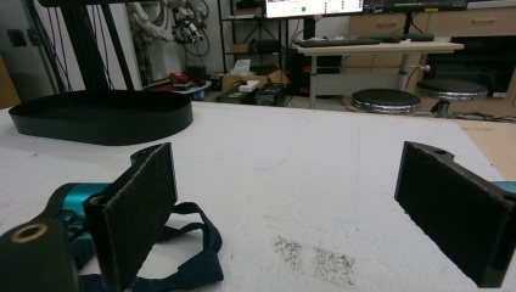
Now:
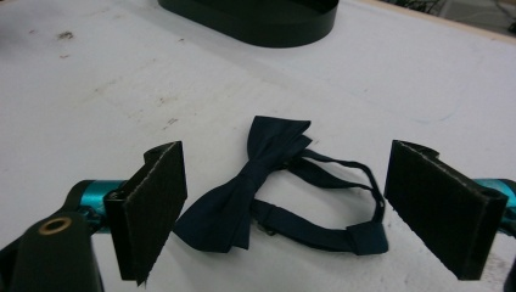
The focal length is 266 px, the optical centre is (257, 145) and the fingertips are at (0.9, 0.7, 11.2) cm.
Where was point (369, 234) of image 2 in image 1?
[196, 263]
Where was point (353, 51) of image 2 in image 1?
[207, 134]
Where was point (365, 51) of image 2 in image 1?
[218, 133]
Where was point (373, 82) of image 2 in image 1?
[222, 151]
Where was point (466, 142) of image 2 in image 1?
[298, 175]
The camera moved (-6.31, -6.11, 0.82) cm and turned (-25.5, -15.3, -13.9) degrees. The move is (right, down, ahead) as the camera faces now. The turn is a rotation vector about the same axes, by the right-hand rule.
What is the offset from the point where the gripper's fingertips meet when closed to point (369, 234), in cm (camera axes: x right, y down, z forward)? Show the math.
Same point in image 1: (196, 263)
Lens distortion: small
Corrected for the turn = (196, 263) rotated by (25.5, 15.3, 13.9) degrees = (260, 129)
Shift in x = 260 - 369 = -109 px
Pixels from centre = 260 - 257 = 3 px
Depth = (focal length × move right - pixels from centre × move ahead) / shift = (266 × (-6.31) - 3 × 0.82) / (-109) = (-1678.46 - 2.46) / (-109) = -1680.92 / (-109) = 15.4 cm
Right of the camera = (x - centre x) × depth / focal length = (369 - 257) × 15.4 / 266 = 6.5 cm
Down from the camera = (y - centre y) × depth / focal length = (234 - 145) × 15.4 / 266 = 5.2 cm
From the fingertips = (right, down, depth) - fingertips = (6.5, 5.2, 15.4) - (0.9, 0.7, 11.2) = (5.6, 4.5, 4.2) cm
Between the fingers? no
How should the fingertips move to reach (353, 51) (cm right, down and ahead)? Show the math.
Same point in image 1: (207, 134)
Lens distortion: small
Corrected for the turn = (207, 134) rotated by (25.5, 15.3, 13.9) degrees = (298, 1)
Shift in x = 298 - 353 = -55 px
Pixels from centre = 298 - 257 = 41 px
Depth = (focal length × move right - pixels from centre × move ahead) / shift = (266 × (-6.31) - 41 × 0.82) / (-55) = (-1678.46 - 33.62) / (-55) = -1712.08 / (-55) = 31.1 cm
Right of the camera = (x - centre x) × depth / focal length = (353 - 257) × 31.1 / 266 = 11.2 cm
Down from the camera = (y - centre y) × depth / focal length = (51 - 145) × 31.1 / 266 = -11.0 cm
From the fingertips = (right, down, depth) - fingertips = (11.2, -11.0, 31.1) - (0.9, 0.7, 11.2) = (10.3, -11.7, 19.9) cm
Between the fingers? no
